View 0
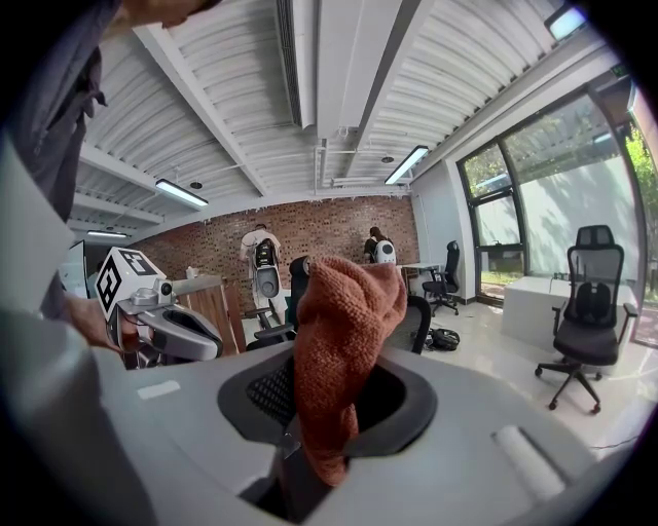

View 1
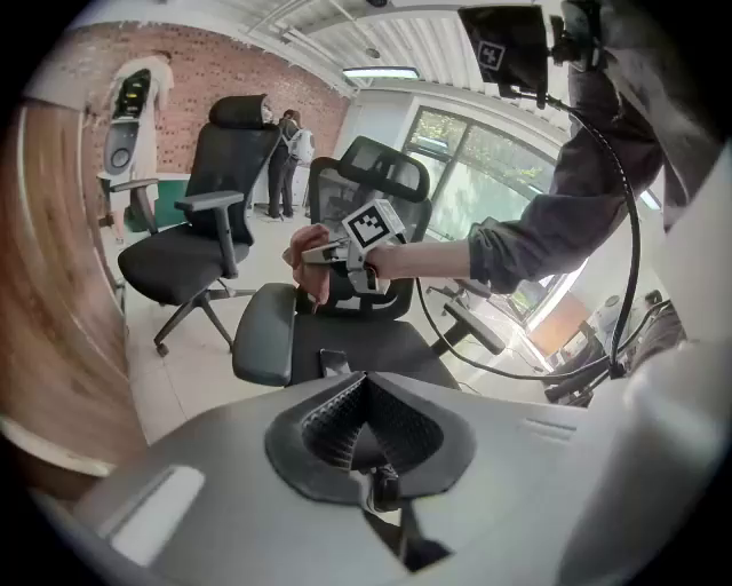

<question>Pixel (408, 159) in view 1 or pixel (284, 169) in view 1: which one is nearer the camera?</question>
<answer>Pixel (408, 159) in view 1 is closest.</answer>
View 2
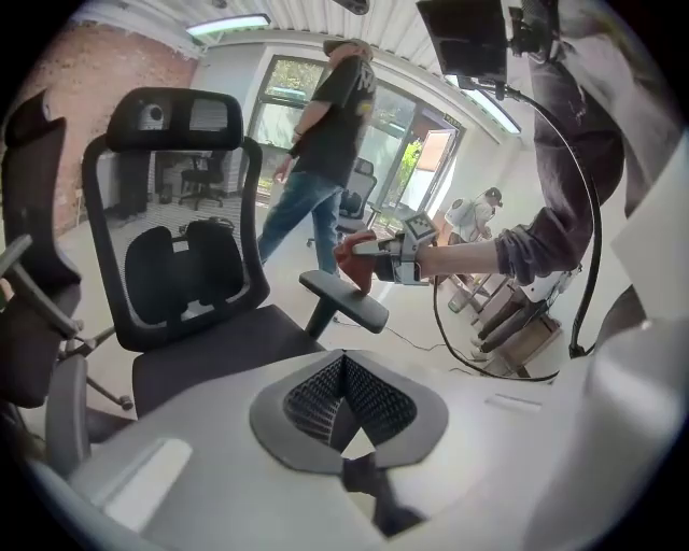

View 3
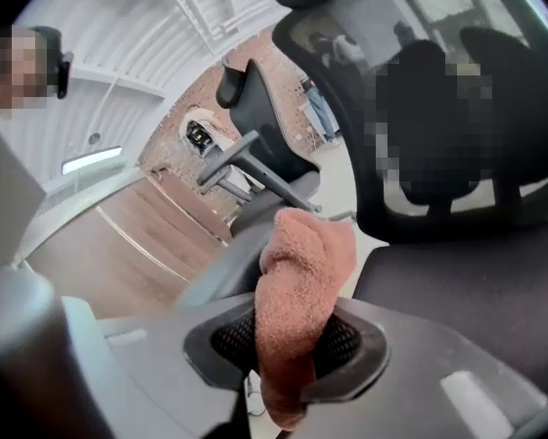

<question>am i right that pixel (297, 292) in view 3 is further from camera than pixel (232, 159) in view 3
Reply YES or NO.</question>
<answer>NO</answer>
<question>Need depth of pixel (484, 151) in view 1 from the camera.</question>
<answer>The depth is 1.99 m.</answer>
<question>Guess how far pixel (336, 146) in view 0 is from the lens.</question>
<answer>It's roughly 2.12 m from the lens.</answer>
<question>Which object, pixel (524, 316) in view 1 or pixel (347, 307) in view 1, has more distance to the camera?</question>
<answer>That's pixel (524, 316) in view 1.</answer>
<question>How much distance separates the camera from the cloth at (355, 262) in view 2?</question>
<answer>It's about 0.37 m away.</answer>
